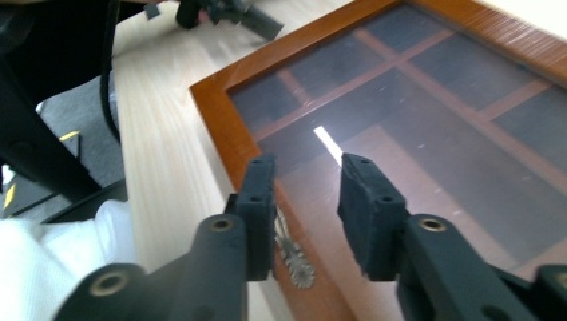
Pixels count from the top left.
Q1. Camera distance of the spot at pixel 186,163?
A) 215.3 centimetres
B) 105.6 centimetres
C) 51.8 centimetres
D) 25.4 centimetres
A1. D

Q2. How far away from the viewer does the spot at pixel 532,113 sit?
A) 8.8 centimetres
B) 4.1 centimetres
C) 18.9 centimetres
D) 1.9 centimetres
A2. C

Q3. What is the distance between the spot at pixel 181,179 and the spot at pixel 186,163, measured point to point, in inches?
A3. 0.6 inches.

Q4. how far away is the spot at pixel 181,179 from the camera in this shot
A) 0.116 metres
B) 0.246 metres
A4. B

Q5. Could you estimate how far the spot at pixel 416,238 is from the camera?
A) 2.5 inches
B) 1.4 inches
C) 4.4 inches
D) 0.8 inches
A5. A

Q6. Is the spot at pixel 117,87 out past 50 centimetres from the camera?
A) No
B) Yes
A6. A

